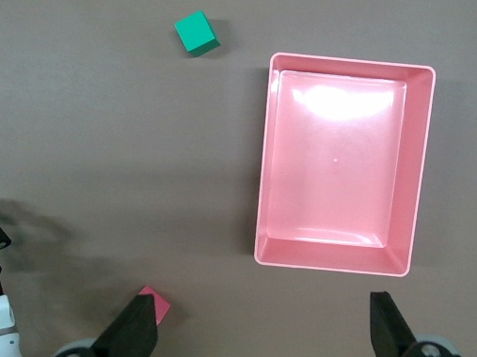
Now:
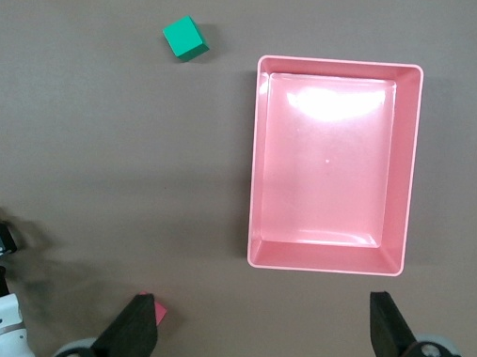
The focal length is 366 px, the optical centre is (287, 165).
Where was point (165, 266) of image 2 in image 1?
[170, 261]
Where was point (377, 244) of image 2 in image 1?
[383, 244]
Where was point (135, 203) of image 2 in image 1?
[141, 197]
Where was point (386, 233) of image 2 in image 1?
[392, 233]
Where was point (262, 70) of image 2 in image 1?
[274, 68]
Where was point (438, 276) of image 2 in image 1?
[443, 277]
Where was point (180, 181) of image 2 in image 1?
[187, 177]
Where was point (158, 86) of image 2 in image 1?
[168, 81]
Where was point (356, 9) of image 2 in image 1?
[368, 9]
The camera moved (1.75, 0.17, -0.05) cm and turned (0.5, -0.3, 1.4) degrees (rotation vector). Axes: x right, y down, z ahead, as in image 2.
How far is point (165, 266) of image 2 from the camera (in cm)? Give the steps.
In image 1: (170, 261)
Lens distortion: small
Corrected for the turn = (170, 261) rotated by (-0.5, 0.3, -1.4) degrees = (174, 267)
Disparity in x = 174 - 165 = 9 px, too small to triangulate
Depth ≈ 66.8 cm
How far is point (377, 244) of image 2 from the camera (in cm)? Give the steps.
In image 1: (383, 244)
Lens distortion: small
Corrected for the turn = (383, 244) rotated by (-0.5, 0.3, -1.4) degrees = (387, 245)
Disparity in x = 387 - 377 = 10 px
Pixels from centre = 387 - 287 = 100 px
Depth = (focal length × move right - pixels from centre × move ahead) / disparity = (366 × 1.75 - 100 × (-0.05)) / 10 = (640.5 - (-5)) / 10 = 645.5 / 10 = 64.5 cm
